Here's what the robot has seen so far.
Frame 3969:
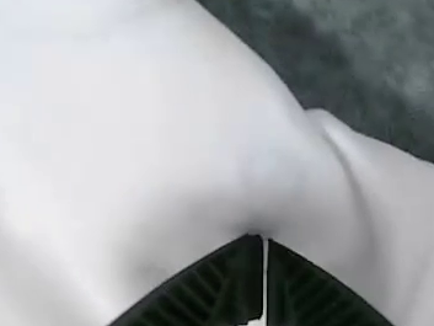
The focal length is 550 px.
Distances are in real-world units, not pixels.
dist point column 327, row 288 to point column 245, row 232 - 1 in
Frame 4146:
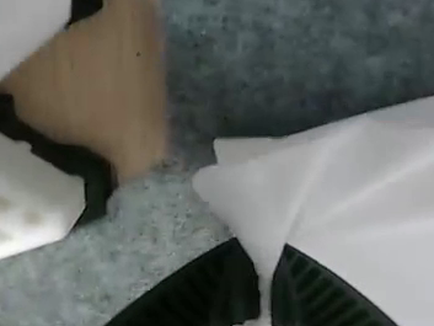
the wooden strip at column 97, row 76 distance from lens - 5 in
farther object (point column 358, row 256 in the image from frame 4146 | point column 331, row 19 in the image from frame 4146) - Point column 358, row 256 in the image from frame 4146
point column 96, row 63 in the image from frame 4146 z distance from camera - 5 in
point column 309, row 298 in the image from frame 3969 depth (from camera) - 4 in
